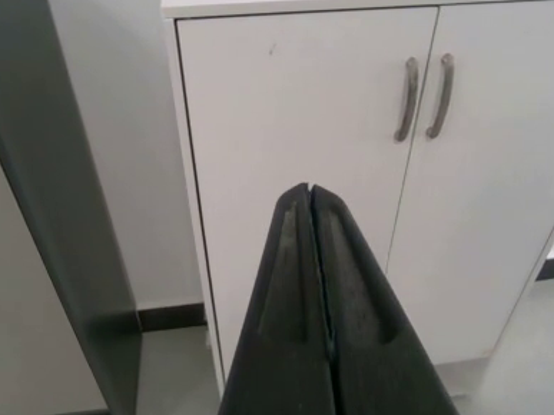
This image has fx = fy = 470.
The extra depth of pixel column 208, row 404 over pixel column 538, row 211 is 23.5 cm.
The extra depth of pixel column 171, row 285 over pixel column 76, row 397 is 22.4 cm.
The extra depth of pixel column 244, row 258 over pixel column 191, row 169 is 7.6 cm.
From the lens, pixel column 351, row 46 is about 39.3 cm away.
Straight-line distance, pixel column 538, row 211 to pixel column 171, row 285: 60.4 cm.
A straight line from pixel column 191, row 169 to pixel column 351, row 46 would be 18.1 cm long.
